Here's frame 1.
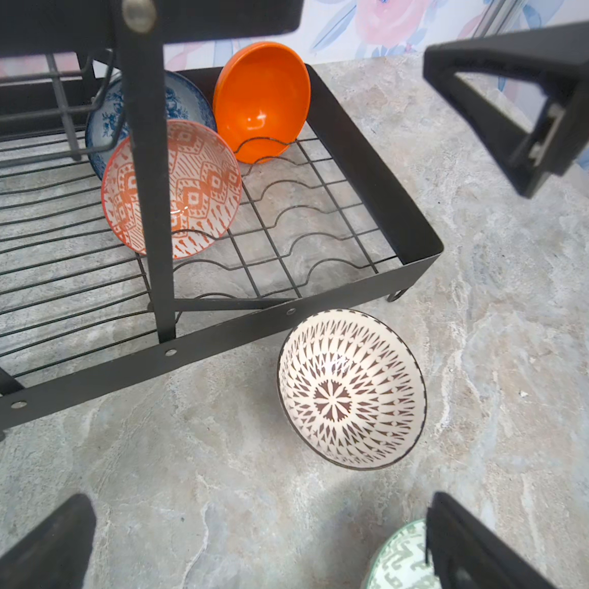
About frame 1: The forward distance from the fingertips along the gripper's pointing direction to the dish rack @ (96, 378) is 12.5 centimetres.
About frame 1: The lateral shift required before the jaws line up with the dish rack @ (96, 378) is 10.6 centimetres left.
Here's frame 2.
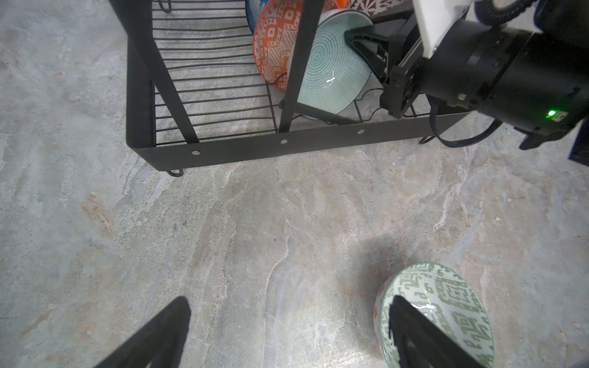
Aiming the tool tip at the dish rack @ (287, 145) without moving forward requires 0.0 centimetres left and 2.0 centimetres up.
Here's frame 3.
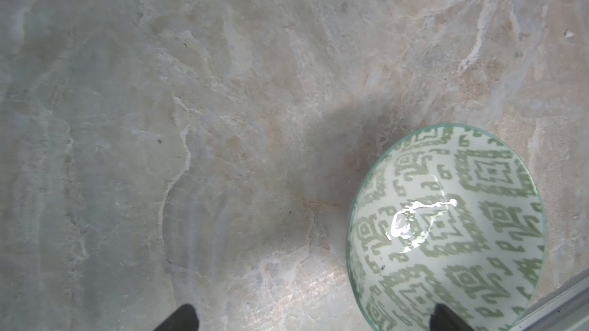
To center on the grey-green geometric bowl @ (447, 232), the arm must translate right.
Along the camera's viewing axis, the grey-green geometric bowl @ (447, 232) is 17.5 centimetres out.
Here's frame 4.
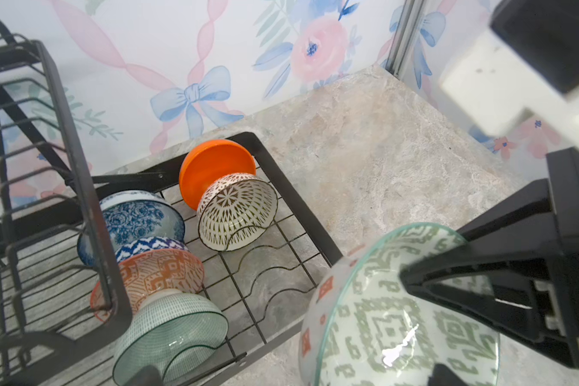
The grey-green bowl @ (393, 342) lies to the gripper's right.
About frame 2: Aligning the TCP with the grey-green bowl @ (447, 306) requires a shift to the right.
